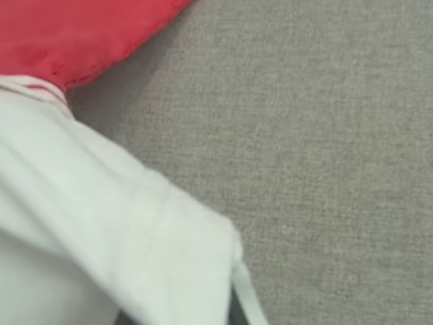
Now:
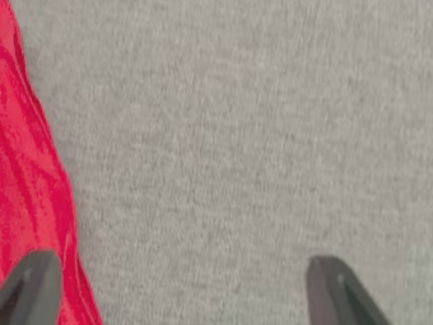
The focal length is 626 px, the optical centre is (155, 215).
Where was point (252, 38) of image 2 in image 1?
out of view
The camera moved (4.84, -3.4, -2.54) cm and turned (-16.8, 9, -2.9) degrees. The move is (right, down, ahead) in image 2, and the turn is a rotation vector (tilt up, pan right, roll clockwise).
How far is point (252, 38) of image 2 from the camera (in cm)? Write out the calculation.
Match in image 1: out of view, so can't triangulate
Depth ≈ 24.1 cm
